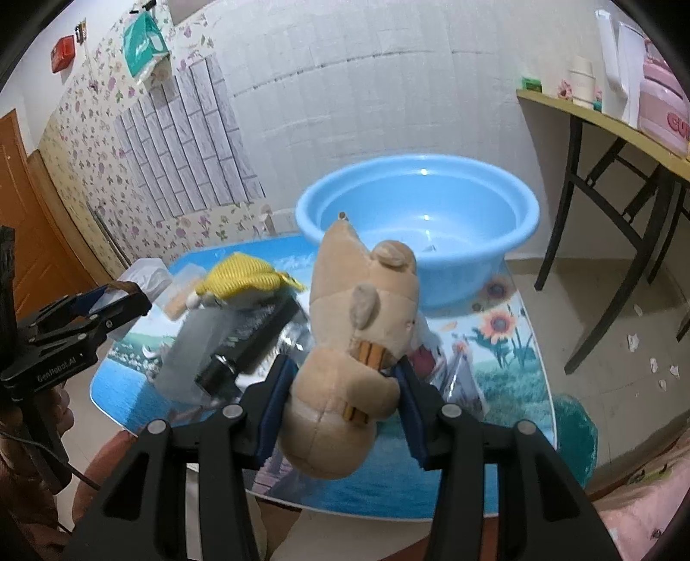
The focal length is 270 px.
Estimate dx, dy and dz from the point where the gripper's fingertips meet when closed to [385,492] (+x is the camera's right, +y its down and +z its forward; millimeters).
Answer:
(28, 100, 11)

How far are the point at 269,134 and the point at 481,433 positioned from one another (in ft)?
2.973

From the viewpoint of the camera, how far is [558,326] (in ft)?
2.404

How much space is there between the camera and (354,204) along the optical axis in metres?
0.341

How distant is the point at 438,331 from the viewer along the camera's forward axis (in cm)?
23.1

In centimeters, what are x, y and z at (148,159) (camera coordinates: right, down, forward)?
(-83.2, -56.2, 80.2)

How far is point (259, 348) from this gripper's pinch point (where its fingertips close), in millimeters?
115

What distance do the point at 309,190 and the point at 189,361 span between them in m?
0.230

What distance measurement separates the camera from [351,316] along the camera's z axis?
9.6 cm

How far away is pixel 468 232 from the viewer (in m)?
0.312

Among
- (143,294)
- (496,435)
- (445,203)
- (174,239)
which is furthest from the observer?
(174,239)

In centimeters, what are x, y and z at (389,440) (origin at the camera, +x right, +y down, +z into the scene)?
(3.4, 10.9, 16.9)

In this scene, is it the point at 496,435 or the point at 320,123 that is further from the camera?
the point at 320,123

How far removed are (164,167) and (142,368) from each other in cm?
96.3

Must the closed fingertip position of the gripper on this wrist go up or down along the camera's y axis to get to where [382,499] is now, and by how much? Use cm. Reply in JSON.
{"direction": "down", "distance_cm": 10.4}

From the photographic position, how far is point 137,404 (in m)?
0.225

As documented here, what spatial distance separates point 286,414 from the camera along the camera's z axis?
9.0 centimetres

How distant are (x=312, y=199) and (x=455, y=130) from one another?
24.80 inches

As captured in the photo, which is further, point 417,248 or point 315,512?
point 417,248

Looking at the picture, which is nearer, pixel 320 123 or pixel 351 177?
pixel 351 177

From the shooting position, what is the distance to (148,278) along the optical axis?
0.169 metres

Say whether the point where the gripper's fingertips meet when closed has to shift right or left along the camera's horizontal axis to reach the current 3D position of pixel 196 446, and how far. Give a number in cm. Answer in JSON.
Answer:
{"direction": "left", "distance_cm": 4.5}

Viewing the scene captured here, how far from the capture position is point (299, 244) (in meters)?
0.394

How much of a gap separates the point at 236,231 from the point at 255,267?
2.871 feet

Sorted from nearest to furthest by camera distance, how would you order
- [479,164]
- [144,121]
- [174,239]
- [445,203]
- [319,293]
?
[319,293] < [479,164] < [445,203] < [144,121] < [174,239]

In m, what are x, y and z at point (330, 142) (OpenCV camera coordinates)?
(-0.036, -0.461, 0.731)

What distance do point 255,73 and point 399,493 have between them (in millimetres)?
963
